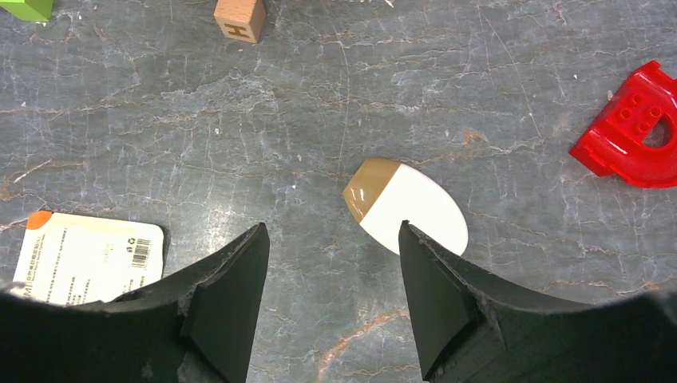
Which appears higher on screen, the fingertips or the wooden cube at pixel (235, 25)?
The wooden cube at pixel (235, 25).
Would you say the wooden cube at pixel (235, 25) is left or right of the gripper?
Left.
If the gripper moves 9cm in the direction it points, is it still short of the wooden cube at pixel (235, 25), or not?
Yes.
